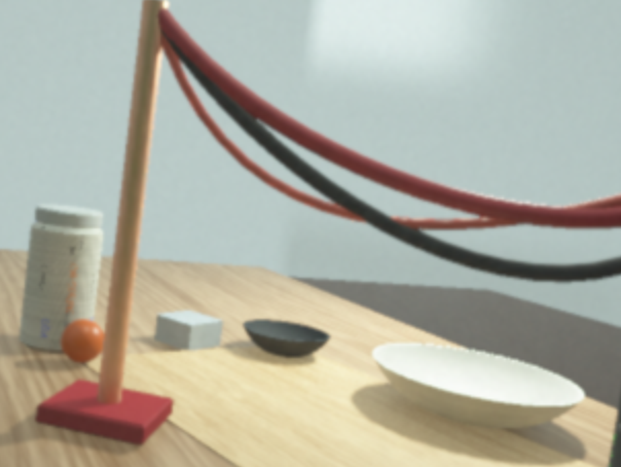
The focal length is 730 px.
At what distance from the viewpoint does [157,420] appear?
1.683 ft

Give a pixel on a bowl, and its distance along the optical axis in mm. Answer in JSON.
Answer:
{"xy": [284, 332], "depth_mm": 848}

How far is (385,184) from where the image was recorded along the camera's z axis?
1.599ft

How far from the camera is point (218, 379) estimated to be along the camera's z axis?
0.669m

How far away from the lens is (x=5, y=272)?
1030 mm

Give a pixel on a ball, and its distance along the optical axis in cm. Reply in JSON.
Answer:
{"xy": [83, 340], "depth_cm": 63.0}

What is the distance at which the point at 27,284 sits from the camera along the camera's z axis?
2.184ft
